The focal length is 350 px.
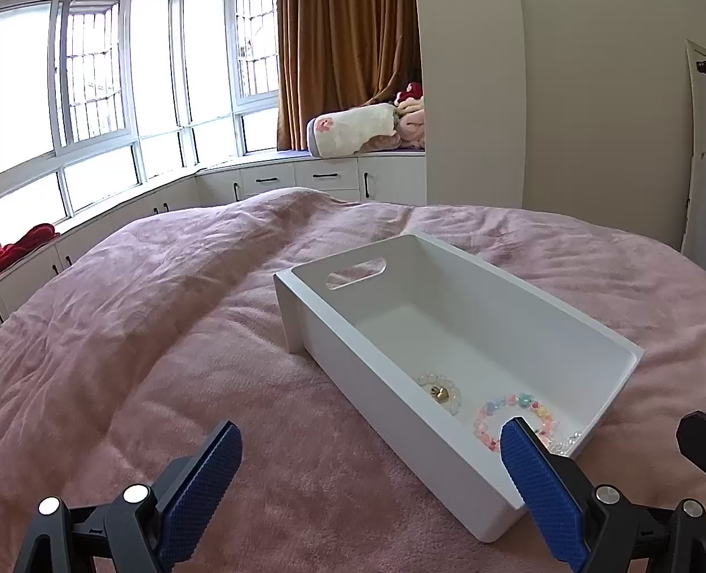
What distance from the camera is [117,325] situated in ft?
1.27

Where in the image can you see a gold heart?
[440, 390]

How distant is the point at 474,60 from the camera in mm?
1020

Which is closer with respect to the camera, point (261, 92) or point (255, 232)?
point (255, 232)

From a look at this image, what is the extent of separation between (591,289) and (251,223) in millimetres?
608

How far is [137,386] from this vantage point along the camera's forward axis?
32.5cm

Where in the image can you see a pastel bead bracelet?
(525,402)

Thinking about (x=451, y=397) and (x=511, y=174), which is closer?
(x=451, y=397)

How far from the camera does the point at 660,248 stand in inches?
21.84

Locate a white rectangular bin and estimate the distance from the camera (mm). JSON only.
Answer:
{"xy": [388, 419], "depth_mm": 237}

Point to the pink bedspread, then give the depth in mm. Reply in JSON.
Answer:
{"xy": [138, 369], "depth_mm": 343}

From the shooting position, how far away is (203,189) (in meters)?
2.03

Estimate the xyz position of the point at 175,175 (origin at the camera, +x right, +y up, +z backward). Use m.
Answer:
(-1.208, 0.788, -2.064)

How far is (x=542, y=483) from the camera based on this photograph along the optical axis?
0.07 meters

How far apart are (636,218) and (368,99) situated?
5.420 feet

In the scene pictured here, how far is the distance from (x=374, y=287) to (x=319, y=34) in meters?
2.16

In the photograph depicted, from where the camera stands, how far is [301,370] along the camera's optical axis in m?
0.35

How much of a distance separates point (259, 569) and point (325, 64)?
2.38 m

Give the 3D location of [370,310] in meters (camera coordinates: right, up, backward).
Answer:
(0.021, -0.029, -0.424)

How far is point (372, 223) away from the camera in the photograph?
709 millimetres

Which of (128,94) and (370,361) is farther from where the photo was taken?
(128,94)
